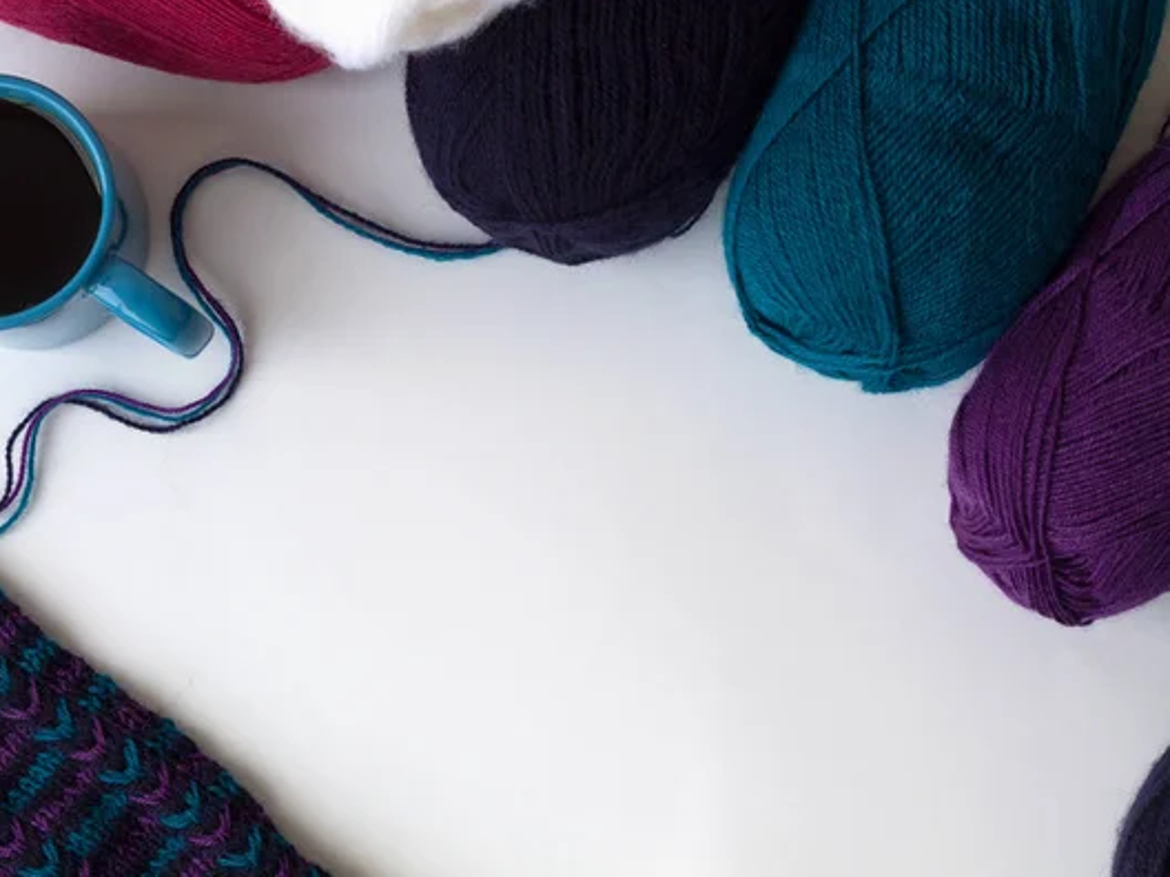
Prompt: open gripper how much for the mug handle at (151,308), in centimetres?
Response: 1.7 cm

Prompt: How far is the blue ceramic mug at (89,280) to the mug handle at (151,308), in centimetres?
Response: 2.2 cm

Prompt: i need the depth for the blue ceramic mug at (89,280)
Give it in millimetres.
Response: 640 mm

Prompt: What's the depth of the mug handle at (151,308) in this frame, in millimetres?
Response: 649 mm

